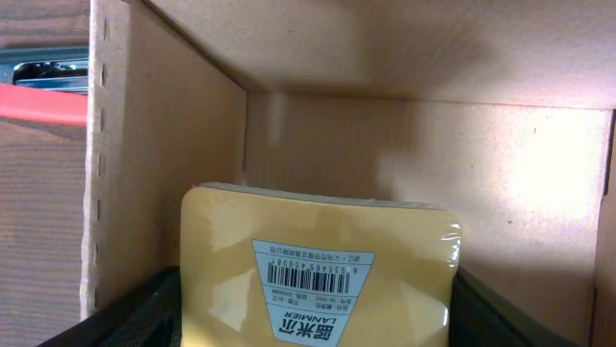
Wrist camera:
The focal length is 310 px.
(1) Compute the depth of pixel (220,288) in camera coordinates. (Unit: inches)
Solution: roughly 3.4in
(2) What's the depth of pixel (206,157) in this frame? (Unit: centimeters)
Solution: roughly 12.7cm
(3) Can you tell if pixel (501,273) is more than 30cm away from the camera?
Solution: no
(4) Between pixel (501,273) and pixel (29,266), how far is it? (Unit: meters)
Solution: roughly 0.263m
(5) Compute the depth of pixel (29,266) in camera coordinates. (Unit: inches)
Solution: roughly 7.2in
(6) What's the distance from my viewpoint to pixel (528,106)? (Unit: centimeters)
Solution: roughly 15.3cm
